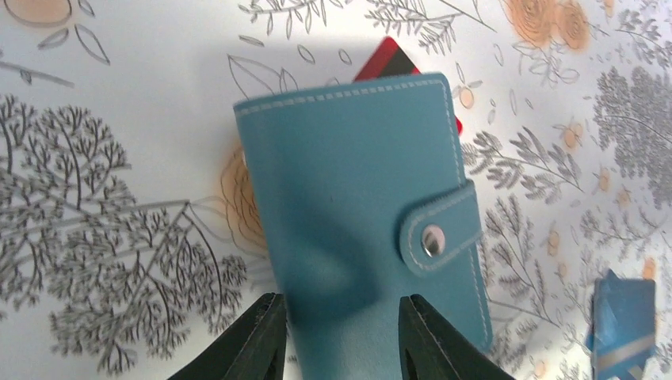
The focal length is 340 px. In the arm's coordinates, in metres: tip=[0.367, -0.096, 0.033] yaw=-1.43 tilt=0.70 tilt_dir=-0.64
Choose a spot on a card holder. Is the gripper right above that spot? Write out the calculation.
Card holder: at (364, 193)
Spot straight below the gripper: (337, 309)
Gap right in the picture ≈ 0.007 m
Gap up in the picture ≈ 0.033 m
Picture right, in the arm's axes = (cos(yaw), sin(yaw)) = (cos(-1.43), sin(-1.43)) = (0.140, -0.990)
Picture up, in the arm's axes = (-sin(yaw), cos(yaw)) = (0.990, 0.140)
Move = gap right × picture right + gap up × picture up = 0.007 × (0.140, -0.990) + 0.033 × (0.990, 0.140) = (0.034, -0.002) m
Goal = tip + move = (0.367, -0.096) + (0.034, -0.002) = (0.401, -0.098) m
Distance to move = √(0.034² + (-0.002)²) = 0.034 m
Lined up (within 0.02 m)? 0.034 ≥ 0.02, so no
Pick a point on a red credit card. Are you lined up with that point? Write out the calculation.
Red credit card: at (391, 63)
Spot straight below the gripper: (337, 309)
Gap right in the picture ≈ 0.035 m
Gap up in the picture ≈ 0.085 m
Picture right, in the arm's axes = (cos(yaw), sin(yaw)) = (cos(-1.43), sin(-1.43)) = (0.140, -0.990)
Picture up, in the arm's axes = (-sin(yaw), cos(yaw)) = (0.990, 0.140)
Move = gap right × picture right + gap up × picture up = 0.035 × (0.140, -0.990) + 0.085 × (0.990, 0.140) = (0.089, -0.023) m
Goal = tip + move = (0.367, -0.096) + (0.089, -0.023) = (0.456, -0.119) m
Distance to move = √(0.089² + (-0.023)²) = 0.092 m
Lined up (within 0.02 m)? 0.092 ≥ 0.02, so no
